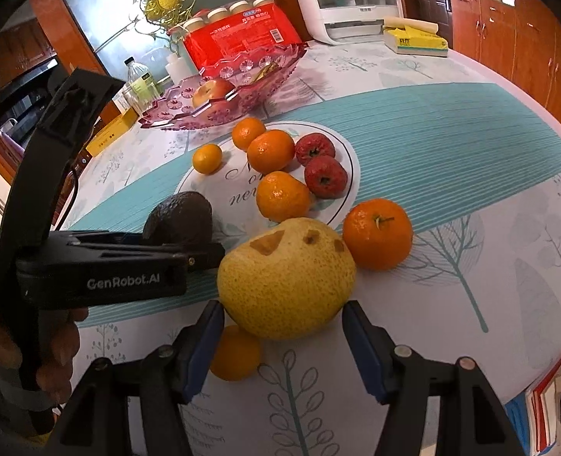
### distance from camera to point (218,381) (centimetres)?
12.9 cm

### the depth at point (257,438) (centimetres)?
10.1 cm

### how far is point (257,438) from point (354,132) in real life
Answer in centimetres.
28.3 cm

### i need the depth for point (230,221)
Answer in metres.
0.206 m

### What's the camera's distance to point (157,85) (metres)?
0.556 m

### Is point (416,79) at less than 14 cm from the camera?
no

